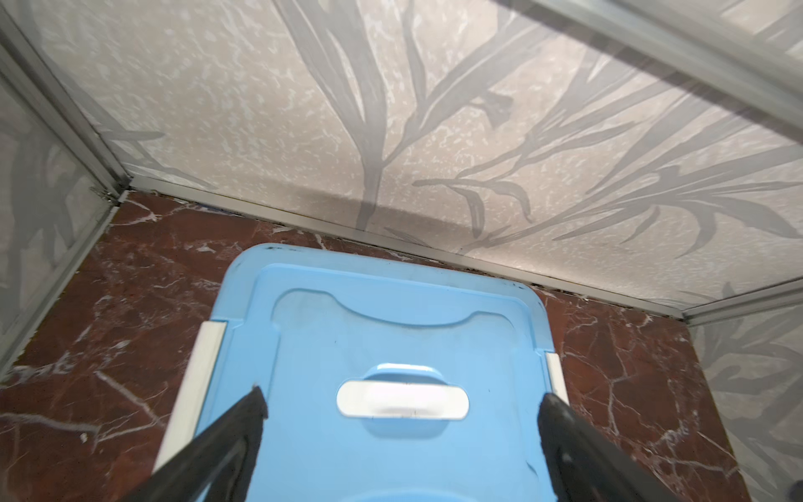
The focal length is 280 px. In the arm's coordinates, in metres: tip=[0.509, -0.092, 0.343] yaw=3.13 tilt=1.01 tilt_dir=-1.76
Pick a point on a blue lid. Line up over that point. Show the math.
Blue lid: at (330, 318)
Where the gripper would land: (343, 419)
Offset right in the picture ≈ -0.019 m
Offset up in the picture ≈ 0.074 m
Picture right, in the arm's axes = (cos(yaw), sin(yaw)) = (cos(3.13), sin(3.13)) = (-1.000, 0.012)
Picture up, in the arm's axes = (-sin(yaw), cos(yaw)) = (-0.012, -1.000)
Move = offset right · picture right + offset up · picture up = -0.019 · (-1.000, 0.012) + 0.074 · (-0.012, -1.000) = (0.018, -0.074) m
New position = tip + move = (0.509, -0.092) + (0.018, -0.074) = (0.527, -0.166) m
Distance to move = √(0.018² + (-0.074)²) = 0.076 m
Lined up to begin with (within 0.02 m)? 0.076 ≥ 0.02, so no
